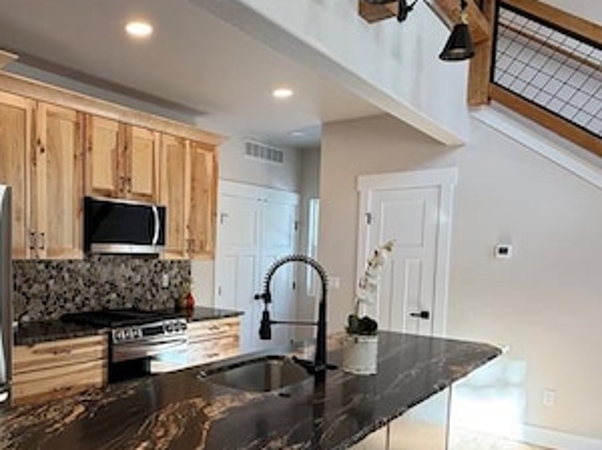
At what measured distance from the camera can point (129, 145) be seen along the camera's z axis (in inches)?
153

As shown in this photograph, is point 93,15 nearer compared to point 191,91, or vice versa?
point 93,15

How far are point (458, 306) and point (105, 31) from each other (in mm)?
3434

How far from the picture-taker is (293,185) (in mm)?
6956

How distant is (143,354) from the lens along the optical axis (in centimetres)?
352

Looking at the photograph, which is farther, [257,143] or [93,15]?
[257,143]

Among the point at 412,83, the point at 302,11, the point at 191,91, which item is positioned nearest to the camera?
the point at 302,11

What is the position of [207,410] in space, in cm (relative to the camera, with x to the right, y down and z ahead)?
(-31, 62, 165)

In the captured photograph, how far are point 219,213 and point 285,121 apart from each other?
115 centimetres

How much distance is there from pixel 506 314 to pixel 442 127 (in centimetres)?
157

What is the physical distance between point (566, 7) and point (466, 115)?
1511mm

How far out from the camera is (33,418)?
1.42 meters

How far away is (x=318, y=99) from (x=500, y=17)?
71.5 inches

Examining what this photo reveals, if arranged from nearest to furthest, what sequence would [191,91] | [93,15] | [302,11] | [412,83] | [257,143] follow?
[302,11] → [93,15] → [412,83] → [191,91] → [257,143]

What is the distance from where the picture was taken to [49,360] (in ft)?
9.36

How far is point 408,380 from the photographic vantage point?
2.29 metres

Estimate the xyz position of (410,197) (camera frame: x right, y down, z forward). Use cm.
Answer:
(87, -20, 493)

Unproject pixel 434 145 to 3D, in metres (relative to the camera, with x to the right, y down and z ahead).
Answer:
(1.03, -0.62, 4.87)

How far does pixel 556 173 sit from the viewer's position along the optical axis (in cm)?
446

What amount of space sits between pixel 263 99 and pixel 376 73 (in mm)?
1631

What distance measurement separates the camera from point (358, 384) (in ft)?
7.11

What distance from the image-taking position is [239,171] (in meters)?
5.89

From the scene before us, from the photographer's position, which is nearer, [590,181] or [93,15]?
[93,15]
